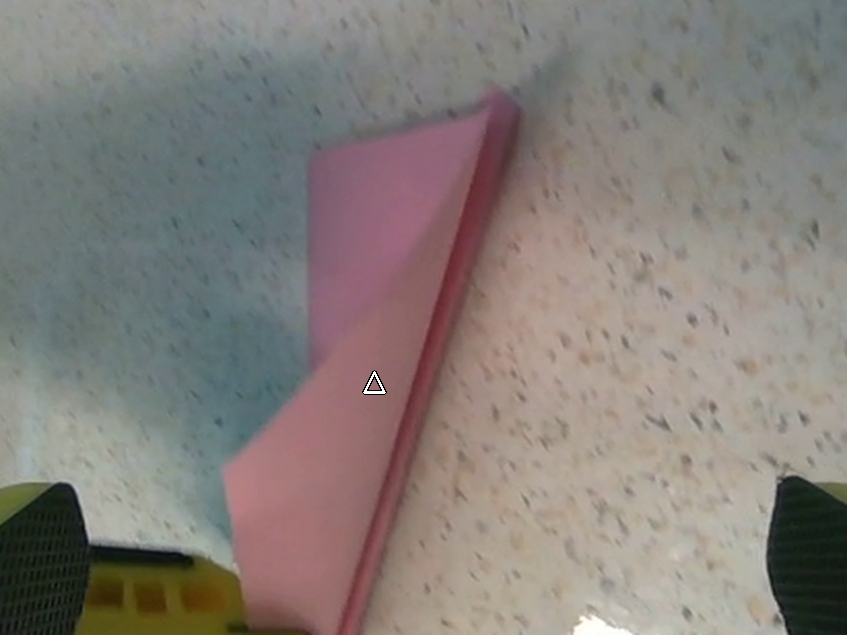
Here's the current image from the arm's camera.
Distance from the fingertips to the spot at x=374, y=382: 4 inches.
